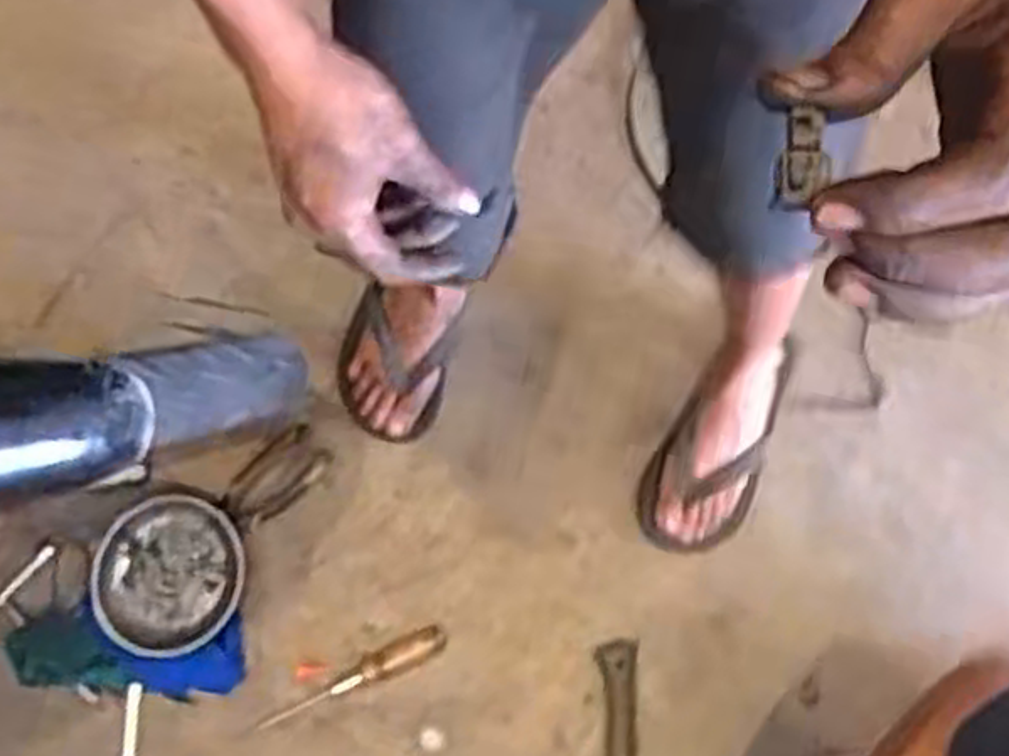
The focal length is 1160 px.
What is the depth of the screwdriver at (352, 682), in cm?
113.7
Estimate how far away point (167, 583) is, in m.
1.134
